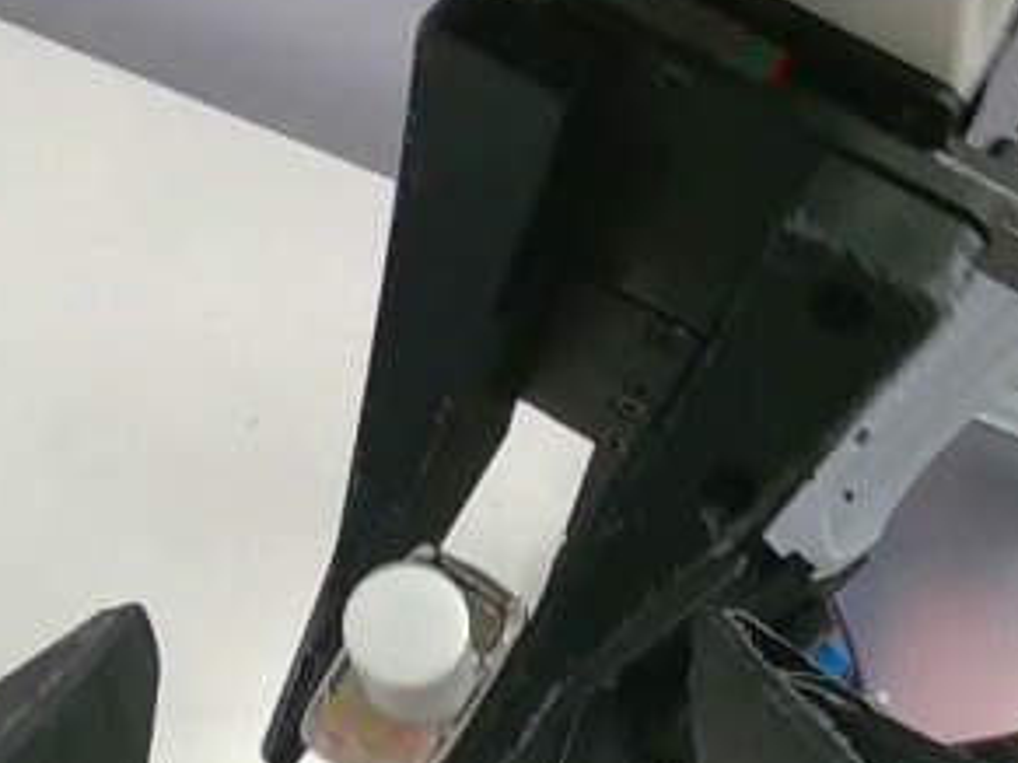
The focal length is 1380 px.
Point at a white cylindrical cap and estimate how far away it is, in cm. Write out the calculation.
Pixel: (407, 624)
Opposite edges: (409, 561), (409, 719)
Span in pixels = 719 - 561 = 158 px
True span ≈ 2.2 cm
Depth = focal length * true span / span in pixels = 1380 * 2.2 / 158 = 19.2 cm
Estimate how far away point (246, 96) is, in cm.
94.4
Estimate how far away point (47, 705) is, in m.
0.112
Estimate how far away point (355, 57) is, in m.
0.890
